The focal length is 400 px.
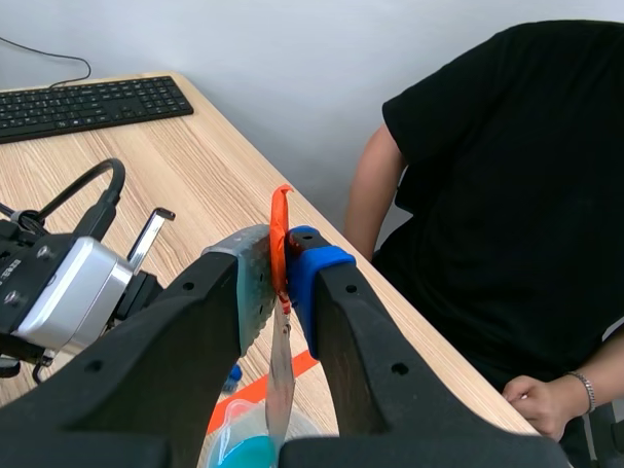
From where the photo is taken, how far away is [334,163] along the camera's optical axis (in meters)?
0.934

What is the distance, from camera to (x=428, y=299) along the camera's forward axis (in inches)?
26.93

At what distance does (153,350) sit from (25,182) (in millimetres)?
600

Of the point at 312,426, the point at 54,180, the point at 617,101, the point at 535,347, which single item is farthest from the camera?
the point at 535,347

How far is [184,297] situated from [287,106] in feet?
2.677

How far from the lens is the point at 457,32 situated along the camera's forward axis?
717 millimetres

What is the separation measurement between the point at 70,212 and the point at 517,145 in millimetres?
608

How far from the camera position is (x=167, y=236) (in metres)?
0.529

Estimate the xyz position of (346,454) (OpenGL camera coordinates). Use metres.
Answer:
(0.004, -0.024, -0.044)

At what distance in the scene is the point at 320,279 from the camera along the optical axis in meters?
0.099

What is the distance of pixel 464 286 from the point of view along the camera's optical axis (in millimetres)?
642

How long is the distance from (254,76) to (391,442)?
0.848 metres

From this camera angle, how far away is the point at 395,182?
0.733 meters

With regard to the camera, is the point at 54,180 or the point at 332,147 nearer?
the point at 54,180

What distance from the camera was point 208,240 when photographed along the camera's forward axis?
53.7 centimetres

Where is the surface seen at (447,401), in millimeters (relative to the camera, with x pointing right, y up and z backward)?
(21, -26, -61)
